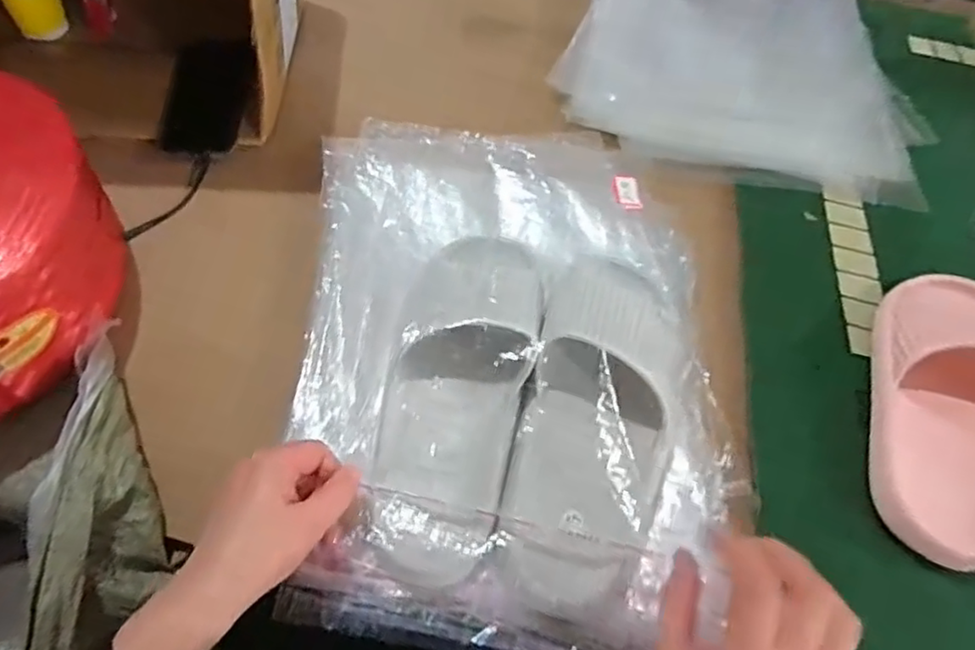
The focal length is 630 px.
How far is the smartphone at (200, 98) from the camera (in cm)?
64.7
